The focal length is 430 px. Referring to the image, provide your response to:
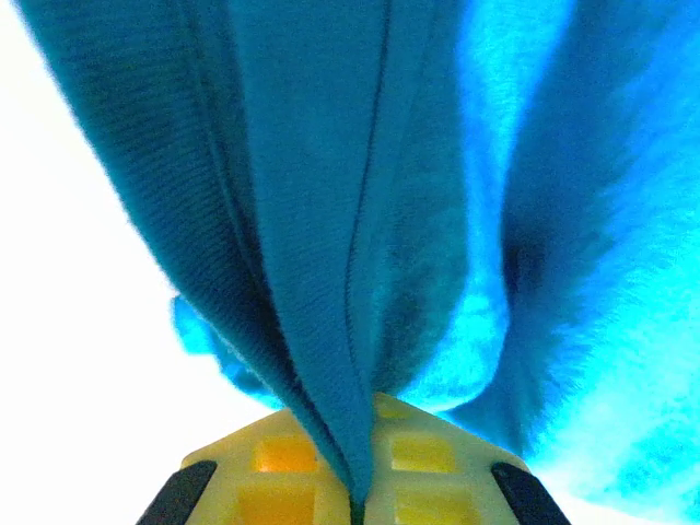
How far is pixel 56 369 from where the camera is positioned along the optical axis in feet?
0.51

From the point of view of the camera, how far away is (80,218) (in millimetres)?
150

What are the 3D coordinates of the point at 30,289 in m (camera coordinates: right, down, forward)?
(-0.113, 0.010, 0.152)

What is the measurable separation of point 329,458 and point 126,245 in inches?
4.77

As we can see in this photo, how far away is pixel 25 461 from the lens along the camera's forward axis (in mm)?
158

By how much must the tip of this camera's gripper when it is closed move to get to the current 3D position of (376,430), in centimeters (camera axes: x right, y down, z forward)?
(0.4, -0.5, -2.0)

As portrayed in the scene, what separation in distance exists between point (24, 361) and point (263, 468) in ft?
0.44

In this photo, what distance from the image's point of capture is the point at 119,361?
0.16 m

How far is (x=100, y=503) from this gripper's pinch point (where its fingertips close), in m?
0.13

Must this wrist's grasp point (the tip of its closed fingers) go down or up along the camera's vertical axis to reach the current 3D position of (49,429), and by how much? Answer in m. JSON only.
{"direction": "down", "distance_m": 0.028}

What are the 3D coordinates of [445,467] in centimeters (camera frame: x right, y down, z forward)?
(1.6, 3.3, 6.8)

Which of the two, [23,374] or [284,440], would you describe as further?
[23,374]

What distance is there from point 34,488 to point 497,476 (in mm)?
179

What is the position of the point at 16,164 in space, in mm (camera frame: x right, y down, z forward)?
(-115, -34, 148)

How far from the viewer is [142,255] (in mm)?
153

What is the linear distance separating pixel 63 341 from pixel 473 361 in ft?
0.47

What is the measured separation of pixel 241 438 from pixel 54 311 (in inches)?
4.76

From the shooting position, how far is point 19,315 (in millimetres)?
152

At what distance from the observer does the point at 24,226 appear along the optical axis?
150 mm

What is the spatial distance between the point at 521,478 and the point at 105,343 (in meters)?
0.15

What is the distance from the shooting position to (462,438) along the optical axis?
0.07m

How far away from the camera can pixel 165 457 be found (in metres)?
0.16

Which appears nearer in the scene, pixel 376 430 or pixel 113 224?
pixel 376 430

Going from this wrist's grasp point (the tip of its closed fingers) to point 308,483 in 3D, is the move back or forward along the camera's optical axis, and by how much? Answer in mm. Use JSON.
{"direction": "back", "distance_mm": 35}

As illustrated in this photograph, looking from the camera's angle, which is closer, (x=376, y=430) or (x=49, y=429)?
(x=376, y=430)
